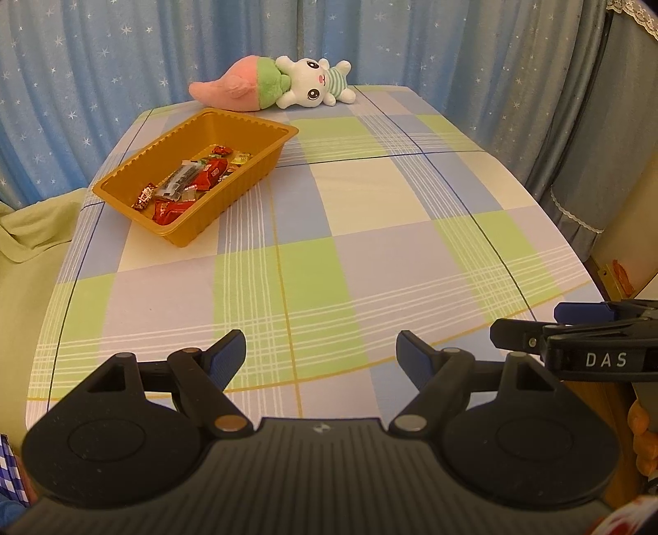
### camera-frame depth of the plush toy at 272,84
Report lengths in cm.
57 cm

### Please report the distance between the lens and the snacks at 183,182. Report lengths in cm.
43 cm

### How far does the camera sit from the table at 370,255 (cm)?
37 cm

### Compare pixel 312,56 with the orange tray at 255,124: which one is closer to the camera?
The orange tray at 255,124

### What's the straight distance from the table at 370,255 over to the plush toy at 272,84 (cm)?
45 cm

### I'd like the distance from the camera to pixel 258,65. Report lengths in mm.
557 mm

